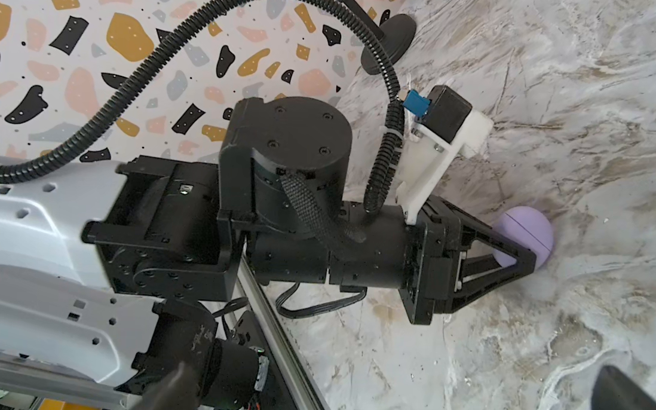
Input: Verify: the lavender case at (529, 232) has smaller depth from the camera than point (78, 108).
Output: Yes
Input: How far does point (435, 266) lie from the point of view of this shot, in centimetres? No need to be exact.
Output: Roughly 26 cm
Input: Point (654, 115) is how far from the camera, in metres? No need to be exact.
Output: Roughly 0.28 m
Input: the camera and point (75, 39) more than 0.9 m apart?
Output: No
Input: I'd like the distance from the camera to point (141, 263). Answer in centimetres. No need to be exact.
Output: Roughly 25 cm
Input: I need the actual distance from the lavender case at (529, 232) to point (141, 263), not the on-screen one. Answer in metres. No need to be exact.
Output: Roughly 0.27 m
